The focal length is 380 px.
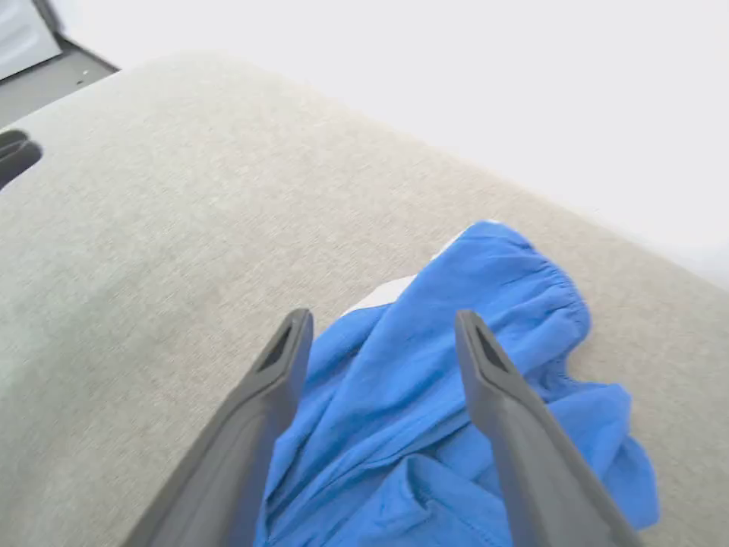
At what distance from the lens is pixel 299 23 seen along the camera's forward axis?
59.1 centimetres

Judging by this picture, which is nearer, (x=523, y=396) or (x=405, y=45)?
(x=523, y=396)

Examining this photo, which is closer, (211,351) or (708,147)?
(211,351)

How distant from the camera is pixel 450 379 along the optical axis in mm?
207

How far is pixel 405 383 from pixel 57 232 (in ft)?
1.084

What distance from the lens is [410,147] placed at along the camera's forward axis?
0.415 meters

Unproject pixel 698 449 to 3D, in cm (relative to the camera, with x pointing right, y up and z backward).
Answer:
(20.6, -10.9, -21.5)

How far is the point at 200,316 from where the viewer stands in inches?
10.74

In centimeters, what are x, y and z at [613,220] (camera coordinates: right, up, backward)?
(30.7, 6.5, -44.6)

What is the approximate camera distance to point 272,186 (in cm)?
35.2

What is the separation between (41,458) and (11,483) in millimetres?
20

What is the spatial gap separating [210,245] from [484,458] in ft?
0.822

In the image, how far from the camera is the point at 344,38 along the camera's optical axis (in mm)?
553

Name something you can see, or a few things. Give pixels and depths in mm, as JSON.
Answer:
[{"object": "garment", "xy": [386, 411], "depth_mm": 200}]

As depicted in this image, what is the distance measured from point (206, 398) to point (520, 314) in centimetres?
20.3

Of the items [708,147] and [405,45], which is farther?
[405,45]

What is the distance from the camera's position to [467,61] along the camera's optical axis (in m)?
0.445

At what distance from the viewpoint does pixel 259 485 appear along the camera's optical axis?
7.2cm
